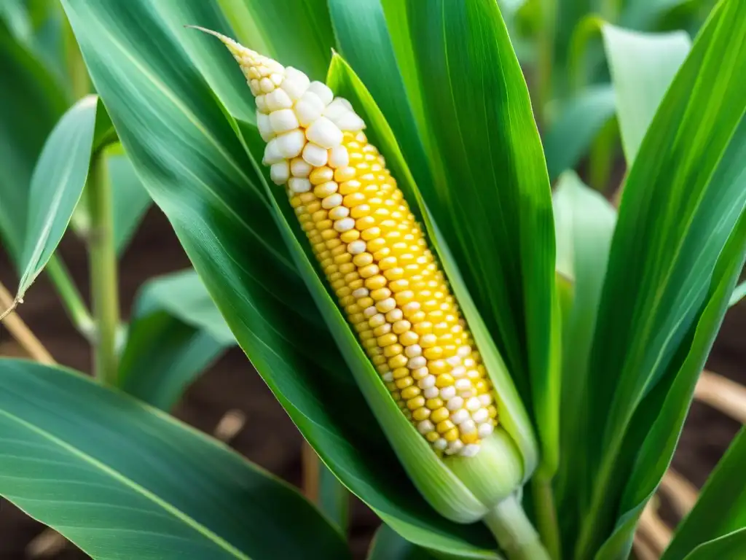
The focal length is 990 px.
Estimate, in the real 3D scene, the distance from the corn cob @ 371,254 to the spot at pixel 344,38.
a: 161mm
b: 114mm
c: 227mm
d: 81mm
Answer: b
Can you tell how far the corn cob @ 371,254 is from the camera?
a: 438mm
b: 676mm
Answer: a
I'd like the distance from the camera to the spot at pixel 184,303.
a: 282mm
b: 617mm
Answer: b
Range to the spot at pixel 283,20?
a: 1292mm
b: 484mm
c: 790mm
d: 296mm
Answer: b
